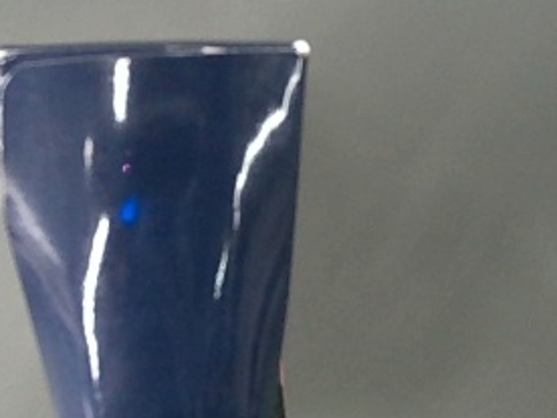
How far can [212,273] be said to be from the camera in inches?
3.88

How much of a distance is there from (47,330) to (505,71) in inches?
10.56

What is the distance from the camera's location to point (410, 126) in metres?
0.32

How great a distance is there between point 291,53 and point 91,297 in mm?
40

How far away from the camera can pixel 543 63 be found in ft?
1.08

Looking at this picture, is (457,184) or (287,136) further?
(457,184)

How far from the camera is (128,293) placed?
3.78 inches

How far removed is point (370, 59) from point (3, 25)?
15.0 cm

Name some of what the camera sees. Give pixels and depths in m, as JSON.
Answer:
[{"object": "navy carton", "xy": [152, 289], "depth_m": 0.096}]

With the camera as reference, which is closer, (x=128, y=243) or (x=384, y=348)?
(x=128, y=243)

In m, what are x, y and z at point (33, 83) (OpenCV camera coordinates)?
(-0.030, -0.015, 0.094)

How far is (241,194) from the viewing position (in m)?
0.10

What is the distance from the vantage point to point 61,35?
30.9 cm

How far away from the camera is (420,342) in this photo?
0.33 meters

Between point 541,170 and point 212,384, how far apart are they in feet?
0.85

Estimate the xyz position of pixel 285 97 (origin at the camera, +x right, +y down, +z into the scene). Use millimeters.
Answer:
(1, -14, 100)

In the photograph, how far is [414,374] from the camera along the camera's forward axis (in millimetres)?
329
